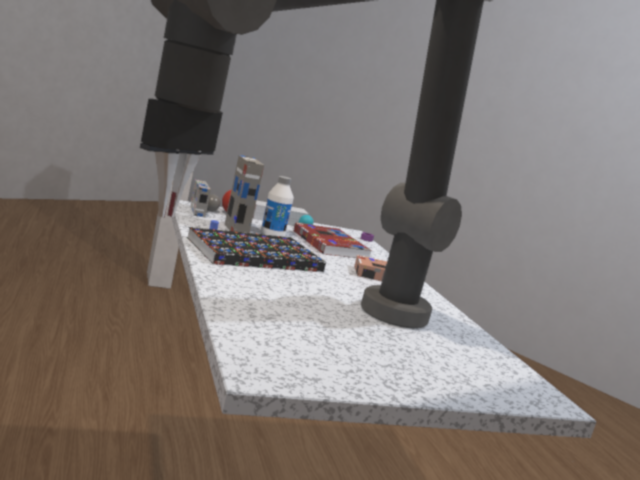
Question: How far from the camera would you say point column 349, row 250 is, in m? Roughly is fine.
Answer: The camera is separated from point column 349, row 250 by 1.6 metres.

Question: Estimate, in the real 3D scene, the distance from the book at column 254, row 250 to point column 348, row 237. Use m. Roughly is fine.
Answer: In the real scene, the book at column 254, row 250 and point column 348, row 237 are separated by 0.4 metres, point to point.

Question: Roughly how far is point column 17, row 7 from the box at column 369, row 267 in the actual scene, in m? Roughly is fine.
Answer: The 3D distance between point column 17, row 7 and the box at column 369, row 267 comes to 3.7 metres.

